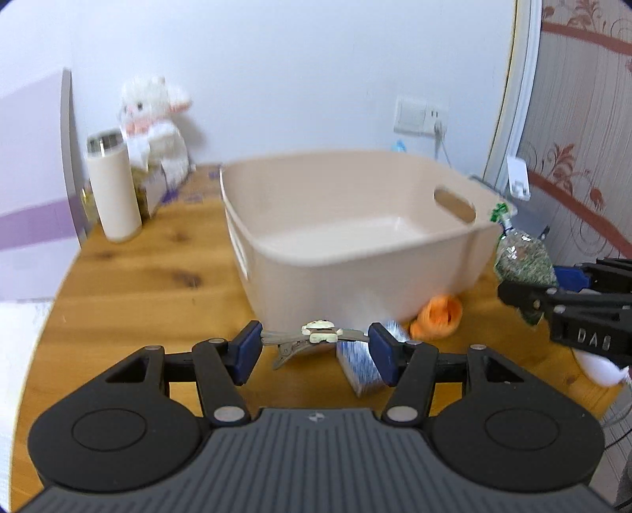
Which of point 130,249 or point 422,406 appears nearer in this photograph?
point 422,406

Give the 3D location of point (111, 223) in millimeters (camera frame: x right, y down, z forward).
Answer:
(-300, -48, 352)

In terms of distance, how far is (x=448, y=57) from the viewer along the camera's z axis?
603 mm

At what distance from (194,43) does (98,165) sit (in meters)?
0.363

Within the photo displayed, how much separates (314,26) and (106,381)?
2.286ft

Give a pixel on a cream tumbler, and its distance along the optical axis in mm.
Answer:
[113,190], 328 mm

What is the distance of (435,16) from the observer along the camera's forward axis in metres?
0.522

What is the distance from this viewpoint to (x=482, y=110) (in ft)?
2.392

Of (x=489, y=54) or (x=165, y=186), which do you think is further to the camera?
(x=489, y=54)

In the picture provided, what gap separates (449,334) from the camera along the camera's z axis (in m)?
0.285

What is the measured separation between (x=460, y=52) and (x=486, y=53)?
112 mm

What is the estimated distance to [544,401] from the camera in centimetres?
5.1

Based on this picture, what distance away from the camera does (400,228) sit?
0.449 meters

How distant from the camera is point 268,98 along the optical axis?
582 millimetres

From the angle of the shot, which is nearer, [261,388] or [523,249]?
[523,249]

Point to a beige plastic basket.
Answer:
(356, 245)

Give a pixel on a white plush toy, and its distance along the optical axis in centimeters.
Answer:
(154, 122), 44.8 centimeters

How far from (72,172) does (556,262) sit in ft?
4.400

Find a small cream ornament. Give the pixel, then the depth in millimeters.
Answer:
[320, 330], 143 millimeters

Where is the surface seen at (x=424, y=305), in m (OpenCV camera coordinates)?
(0.108, 0.049, 0.280)

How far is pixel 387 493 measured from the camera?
37 mm
